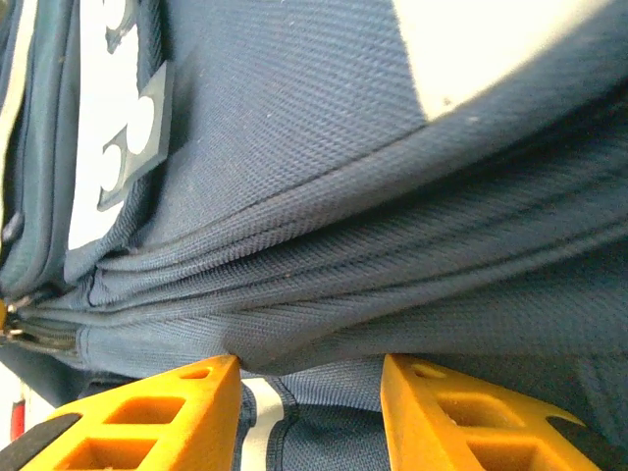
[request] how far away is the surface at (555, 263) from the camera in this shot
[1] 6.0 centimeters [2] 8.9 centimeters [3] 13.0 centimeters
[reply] [1] 6.0 centimeters
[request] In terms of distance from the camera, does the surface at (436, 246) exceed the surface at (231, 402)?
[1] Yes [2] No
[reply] [2] No
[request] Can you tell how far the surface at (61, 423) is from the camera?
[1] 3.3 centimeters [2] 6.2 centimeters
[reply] [2] 6.2 centimeters
